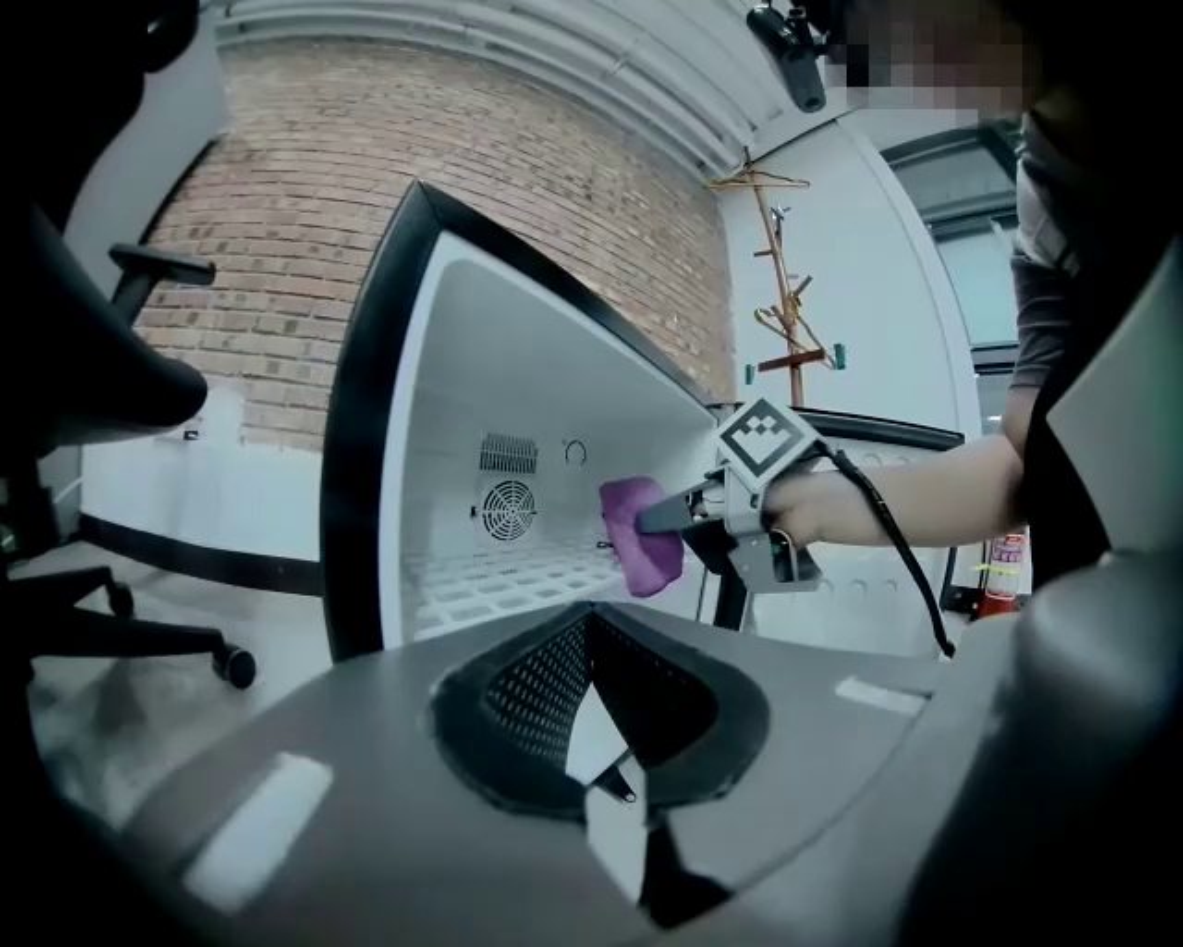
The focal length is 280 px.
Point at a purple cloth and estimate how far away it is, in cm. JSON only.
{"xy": [651, 561], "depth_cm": 28.9}
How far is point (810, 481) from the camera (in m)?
0.18
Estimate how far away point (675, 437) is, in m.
0.39
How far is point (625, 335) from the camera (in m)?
0.19
